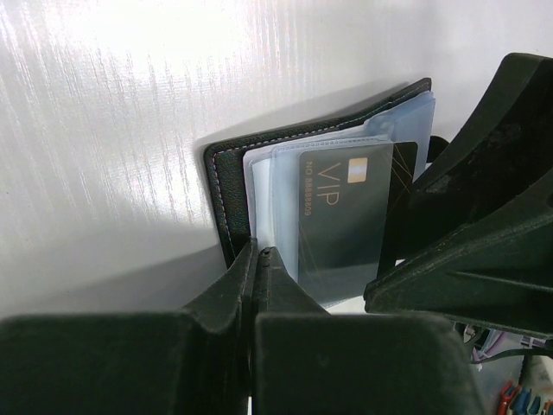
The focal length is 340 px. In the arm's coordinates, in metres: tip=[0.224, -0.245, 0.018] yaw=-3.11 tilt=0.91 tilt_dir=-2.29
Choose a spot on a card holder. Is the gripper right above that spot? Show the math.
Card holder: pixel (223, 156)
Spot straight below the gripper: (254, 249)
Error right in the image: about -0.019 m
Error up in the image: about 0.045 m
Image right, in the arm's axes = (cos(yaw), sin(yaw)) = (cos(-3.11), sin(-3.11)) = (-1.000, -0.032)
Image up, in the arm's axes = (-sin(yaw), cos(yaw)) = (0.032, -1.000)
Move = error right * image right + error up * image up = -0.019 * (-1.000, -0.032) + 0.045 * (0.032, -1.000) = (0.020, -0.044) m
New position = tip + move = (0.224, -0.245) + (0.020, -0.044) = (0.244, -0.289) m
Length of the move = sqrt(0.020^2 + (-0.044)^2) = 0.048 m
Lined up (within 0.02 m)? 0.048 >= 0.02, so no
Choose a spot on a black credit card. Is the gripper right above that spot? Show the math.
Black credit card: pixel (354, 188)
Spot straight below the gripper: (254, 249)
Error right in the image: about 0.032 m
Error up in the image: about 0.029 m
Image right, in the arm's axes = (cos(yaw), sin(yaw)) = (cos(-3.11), sin(-3.11)) = (-1.000, -0.032)
Image up, in the arm's axes = (-sin(yaw), cos(yaw)) = (0.032, -1.000)
Move = error right * image right + error up * image up = 0.032 * (-1.000, -0.032) + 0.029 * (0.032, -1.000) = (-0.031, -0.030) m
New position = tip + move = (0.224, -0.245) + (-0.031, -0.030) = (0.193, -0.275) m
Length of the move = sqrt((-0.031)^2 + (-0.030)^2) = 0.043 m
Lined up (within 0.02 m)? 0.043 >= 0.02, so no
